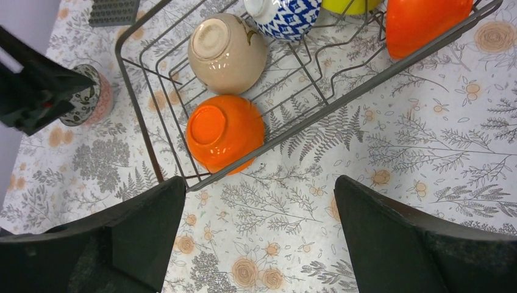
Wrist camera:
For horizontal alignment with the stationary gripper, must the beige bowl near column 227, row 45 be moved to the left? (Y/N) N
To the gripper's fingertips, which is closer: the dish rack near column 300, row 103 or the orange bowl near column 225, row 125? the orange bowl
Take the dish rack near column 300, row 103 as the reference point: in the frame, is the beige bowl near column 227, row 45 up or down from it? up
